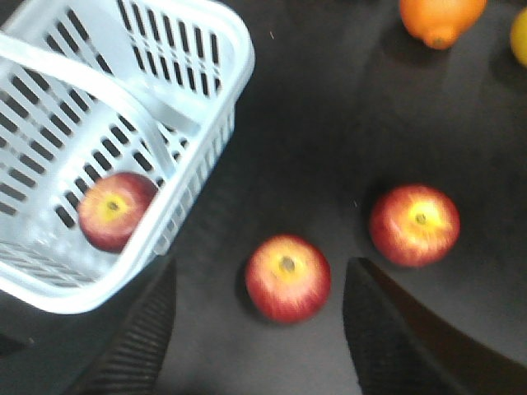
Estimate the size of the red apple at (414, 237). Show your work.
Real size ≈ 8.0 cm
Opposite edges: (414, 184), (414, 266)
Size in the image = 266 - 184 = 82 px
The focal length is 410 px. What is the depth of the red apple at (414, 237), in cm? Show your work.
Depth = focal length * real size / size in the image = 410 * 8.0 / 82 = 40.0 cm
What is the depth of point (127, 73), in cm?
46.5
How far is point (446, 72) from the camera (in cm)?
53.3
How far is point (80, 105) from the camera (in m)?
0.450
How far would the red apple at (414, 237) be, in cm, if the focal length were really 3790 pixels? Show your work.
Depth = focal length * real size / size in the image = 3790 * 8.0 / 82 = 369.8 cm
